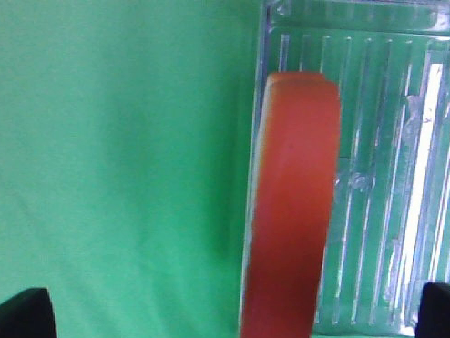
[request] Relative to the claw's center line in the wrist camera, how far up or down is the green cloth @ column 98, row 116, in centimeters?
[reply] up by 3.0 centimetres
[request] how far left-right is the green cloth @ column 98, row 116 relative to the hand
Use centimeters.
[reply] left by 6.9 centimetres
[request] How far does the green cloth @ column 98, row 116 lie from the point of view of this shot, in centimeters?
[reply] 23.3 centimetres
